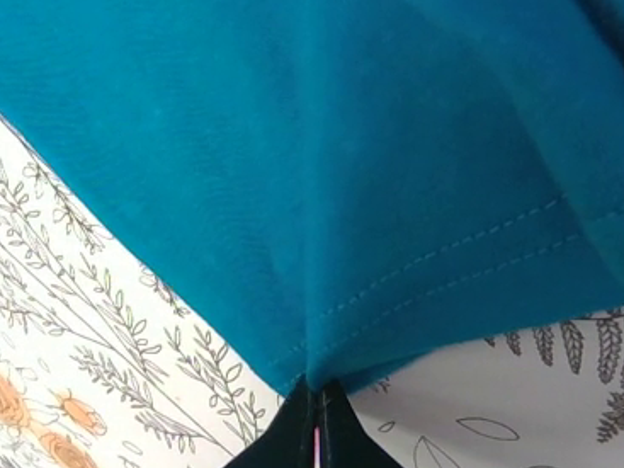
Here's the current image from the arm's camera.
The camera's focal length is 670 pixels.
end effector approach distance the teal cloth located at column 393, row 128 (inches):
0.3
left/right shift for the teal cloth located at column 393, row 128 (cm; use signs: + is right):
1.2
